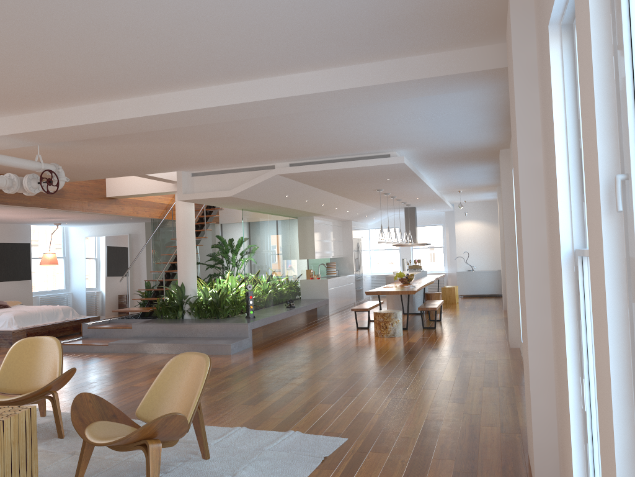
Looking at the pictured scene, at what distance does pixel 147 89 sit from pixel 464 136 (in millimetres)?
3738

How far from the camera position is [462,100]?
4977 millimetres

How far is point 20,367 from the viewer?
479 cm

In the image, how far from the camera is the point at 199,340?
8368 mm

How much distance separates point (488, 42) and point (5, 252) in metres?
11.7

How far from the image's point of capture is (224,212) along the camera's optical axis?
46.0 feet

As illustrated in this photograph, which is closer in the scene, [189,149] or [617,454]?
[617,454]

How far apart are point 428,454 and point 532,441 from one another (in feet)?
2.72

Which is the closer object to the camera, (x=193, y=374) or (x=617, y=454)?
(x=617, y=454)

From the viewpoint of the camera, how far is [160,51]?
3.76 meters

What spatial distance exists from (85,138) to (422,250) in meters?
12.9

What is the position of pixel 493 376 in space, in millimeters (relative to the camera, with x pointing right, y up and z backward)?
(1866, -1465, -5837)

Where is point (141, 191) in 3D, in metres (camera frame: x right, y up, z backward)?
(-3.13, 0.83, -9.75)

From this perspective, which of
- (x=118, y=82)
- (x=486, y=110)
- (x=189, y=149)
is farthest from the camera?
(x=189, y=149)

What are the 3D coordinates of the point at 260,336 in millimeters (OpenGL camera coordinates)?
(-993, -1691, -9519)

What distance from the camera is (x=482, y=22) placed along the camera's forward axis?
3.51 meters

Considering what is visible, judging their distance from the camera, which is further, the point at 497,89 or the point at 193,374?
the point at 497,89

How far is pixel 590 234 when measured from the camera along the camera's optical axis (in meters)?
1.65

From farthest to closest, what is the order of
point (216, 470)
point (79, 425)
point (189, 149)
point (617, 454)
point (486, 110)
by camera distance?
point (189, 149) → point (486, 110) → point (216, 470) → point (79, 425) → point (617, 454)

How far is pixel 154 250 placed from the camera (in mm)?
11508

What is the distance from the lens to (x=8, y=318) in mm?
9884

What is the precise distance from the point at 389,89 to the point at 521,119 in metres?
1.46

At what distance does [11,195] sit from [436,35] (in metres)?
6.84
